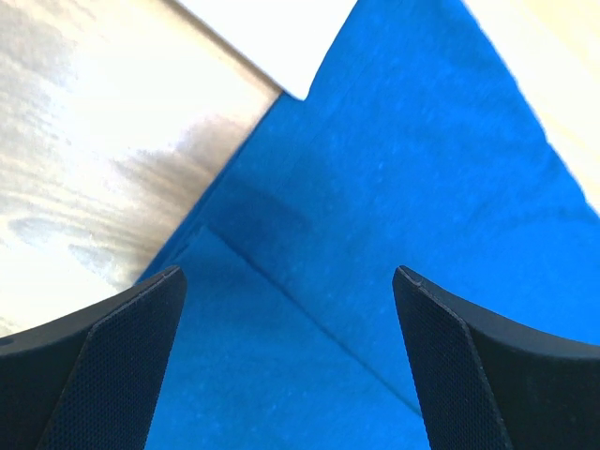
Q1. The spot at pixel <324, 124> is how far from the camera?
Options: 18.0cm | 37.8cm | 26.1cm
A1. 18.0cm

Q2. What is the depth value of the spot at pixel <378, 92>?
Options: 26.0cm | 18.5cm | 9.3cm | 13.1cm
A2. 18.5cm

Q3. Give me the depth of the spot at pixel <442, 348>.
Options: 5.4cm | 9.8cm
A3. 9.8cm

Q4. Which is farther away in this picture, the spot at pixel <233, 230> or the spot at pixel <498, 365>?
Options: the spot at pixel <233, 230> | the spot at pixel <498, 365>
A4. the spot at pixel <233, 230>

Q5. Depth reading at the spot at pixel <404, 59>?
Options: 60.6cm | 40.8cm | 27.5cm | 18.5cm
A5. 18.5cm

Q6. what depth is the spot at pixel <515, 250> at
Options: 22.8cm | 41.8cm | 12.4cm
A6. 22.8cm

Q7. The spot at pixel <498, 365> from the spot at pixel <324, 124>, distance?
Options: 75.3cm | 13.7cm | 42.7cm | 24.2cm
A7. 13.7cm

